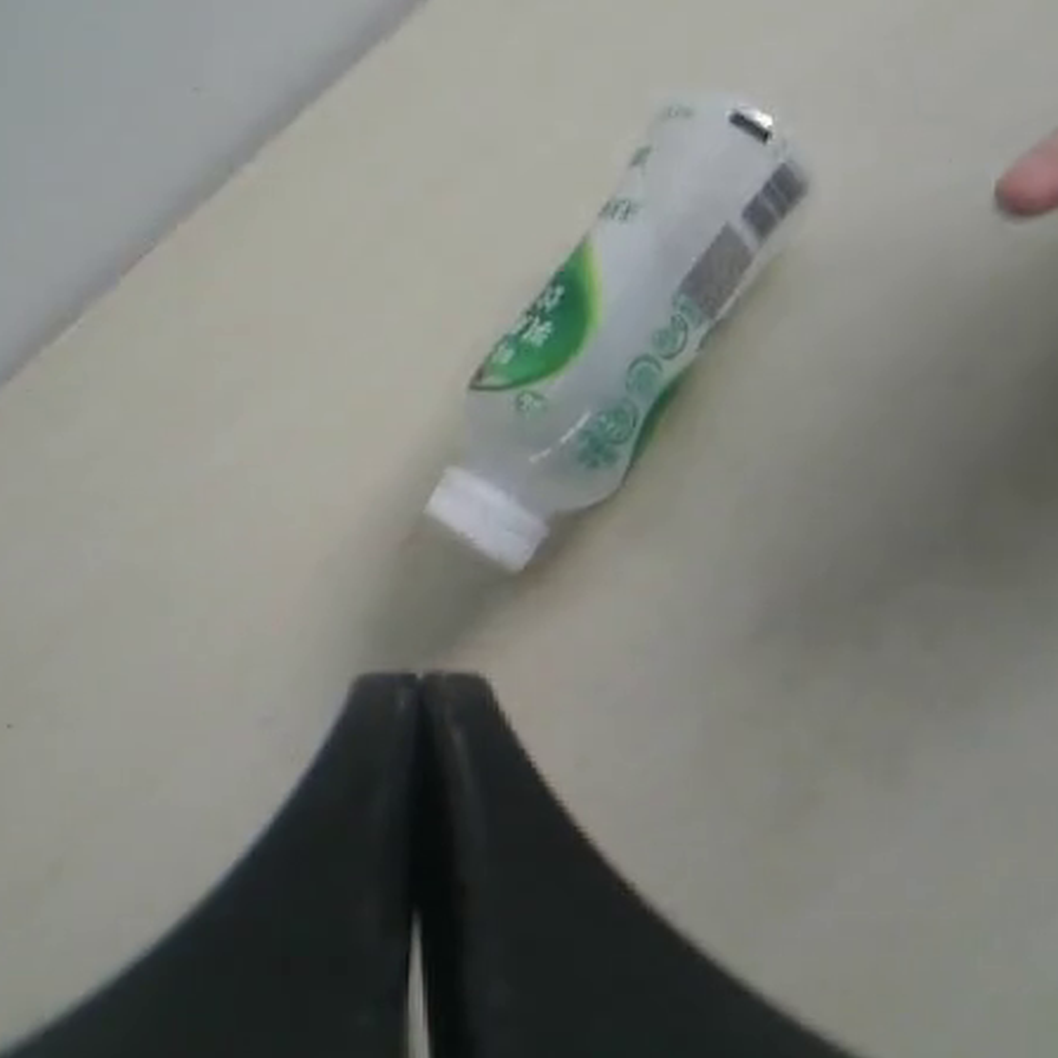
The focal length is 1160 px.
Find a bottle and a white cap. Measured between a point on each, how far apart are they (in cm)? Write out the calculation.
Bottle: pixel (572, 390), depth ≈ 37.8 cm
White cap: pixel (466, 501), depth ≈ 38.6 cm
Offset across the image ≈ 5.0 cm
Depth offset = 38.6 - 37.8 = 0.8 cm
Total distance = √(offset across the image² + depth offset²) = √(5.0² + 0.8²) = 5.1 cm
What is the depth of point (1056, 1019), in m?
0.313
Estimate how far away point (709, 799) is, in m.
0.370
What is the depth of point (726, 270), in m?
0.392
